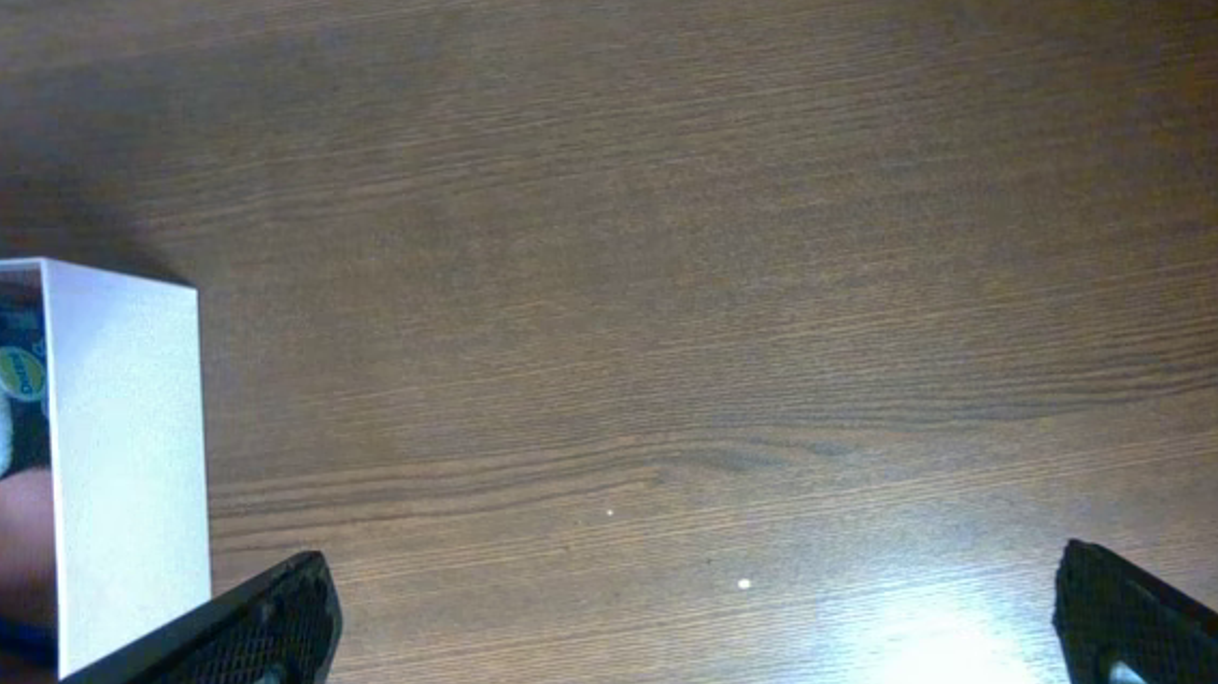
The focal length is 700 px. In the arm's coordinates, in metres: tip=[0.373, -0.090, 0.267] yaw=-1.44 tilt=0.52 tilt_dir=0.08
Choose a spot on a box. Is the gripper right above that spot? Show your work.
Box: pixel (125, 405)
Spot straight below the gripper: (656, 448)
Error right in the picture: about -0.238 m
Error up in the picture: about 0.020 m
Picture right, in the arm's axes = (cos(yaw), sin(yaw)) = (cos(-1.44), sin(-1.44)) = (0.130, -0.991)
Picture up, in the arm's axes = (-sin(yaw), cos(yaw)) = (0.991, 0.130)
Move = error right * picture right + error up * picture up = -0.238 * (0.130, -0.991) + 0.020 * (0.991, 0.130) = (-0.011, 0.238) m
Target = tip + move = (0.373, -0.090) + (-0.011, 0.238) = (0.362, 0.148) m
Distance to move = sqrt((-0.011)^2 + 0.238^2) = 0.238 m
Lined up (within 0.02 m)? 0.238 >= 0.02, so no
